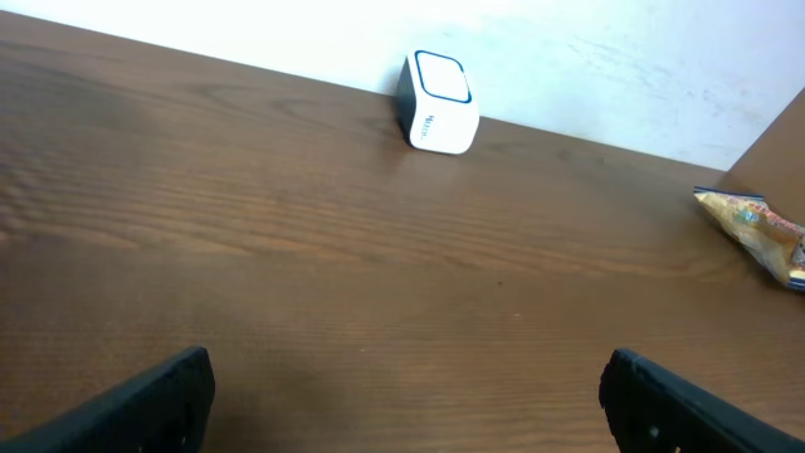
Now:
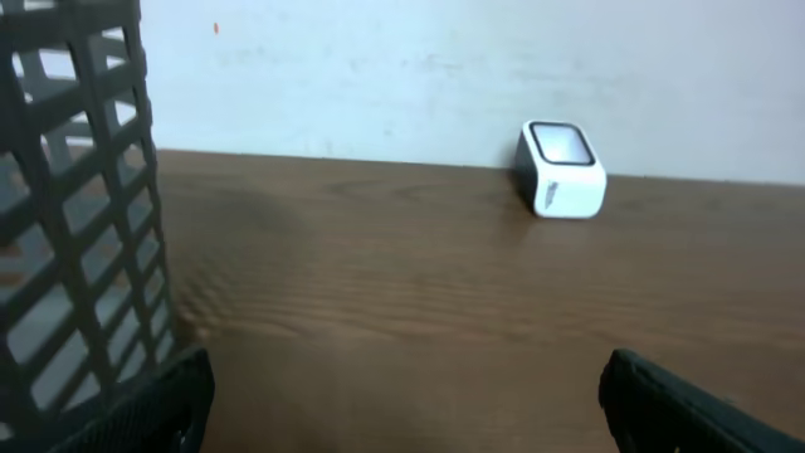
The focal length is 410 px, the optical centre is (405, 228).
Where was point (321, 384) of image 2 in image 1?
[159, 297]
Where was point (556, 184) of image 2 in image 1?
[433, 117]
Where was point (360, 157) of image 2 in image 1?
[230, 58]
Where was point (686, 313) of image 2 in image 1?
[525, 246]
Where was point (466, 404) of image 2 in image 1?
[317, 318]
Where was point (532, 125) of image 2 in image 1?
[417, 53]
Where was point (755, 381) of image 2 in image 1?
[564, 302]
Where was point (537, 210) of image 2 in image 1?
[412, 141]
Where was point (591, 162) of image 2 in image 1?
[468, 100]
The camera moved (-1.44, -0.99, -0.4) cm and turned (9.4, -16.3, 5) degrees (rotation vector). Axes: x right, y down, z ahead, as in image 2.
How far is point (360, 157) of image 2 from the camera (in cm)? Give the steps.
Match in image 1: (230, 58)
Lens distortion: small
Corrected for the turn = (230, 58) rotated by (-9.4, 16.3, -5) degrees = (352, 151)
Parallax in x = 352 − 360 = -8 px, too small to triangulate
Depth ≈ 61.5 cm
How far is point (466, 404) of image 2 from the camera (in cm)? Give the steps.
Match in image 1: (317, 318)
Lens distortion: small
Corrected for the turn = (317, 318) rotated by (-9.4, 16.3, -5) degrees = (445, 392)
Parallax in x = 445 − 466 = -21 px
Pixels from centre = 445 − 405 = 40 px
Depth = (focal length × move right − pixels from centre × move ahead) ÷ parallax = (410 × (-1.44) − 40 × (-0.4)) ÷ (-21) = (-590.4 − (-16)) ÷ (-21) = -574.4 ÷ (-21) = 27.4 cm
